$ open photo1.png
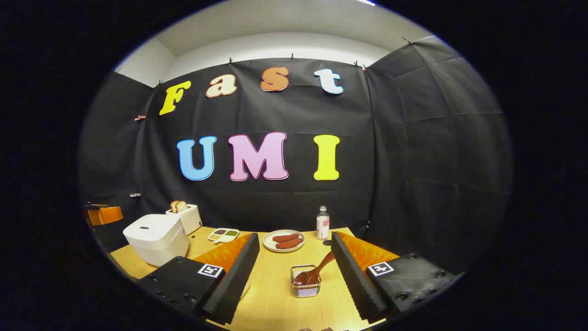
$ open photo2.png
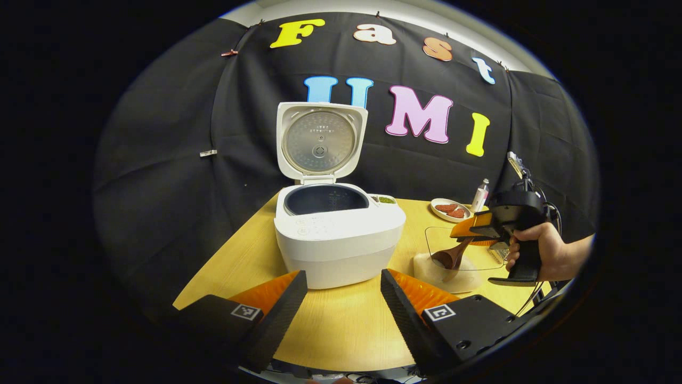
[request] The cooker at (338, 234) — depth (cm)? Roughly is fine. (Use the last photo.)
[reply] 24 cm
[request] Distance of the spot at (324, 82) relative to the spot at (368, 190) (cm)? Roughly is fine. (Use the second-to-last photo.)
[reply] 96 cm
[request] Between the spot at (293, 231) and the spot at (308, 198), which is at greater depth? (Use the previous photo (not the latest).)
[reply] The spot at (308, 198)
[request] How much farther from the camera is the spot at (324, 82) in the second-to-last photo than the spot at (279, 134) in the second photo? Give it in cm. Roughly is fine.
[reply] 54 cm
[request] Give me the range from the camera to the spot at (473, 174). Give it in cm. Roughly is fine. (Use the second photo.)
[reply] 80 cm
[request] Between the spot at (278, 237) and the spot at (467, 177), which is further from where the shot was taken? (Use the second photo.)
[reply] The spot at (467, 177)
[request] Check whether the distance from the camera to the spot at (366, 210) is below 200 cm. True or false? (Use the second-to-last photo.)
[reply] True
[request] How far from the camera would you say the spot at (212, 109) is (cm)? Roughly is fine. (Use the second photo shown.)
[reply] 56 cm
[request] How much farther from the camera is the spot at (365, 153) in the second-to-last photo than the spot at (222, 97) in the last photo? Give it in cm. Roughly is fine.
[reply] 37 cm
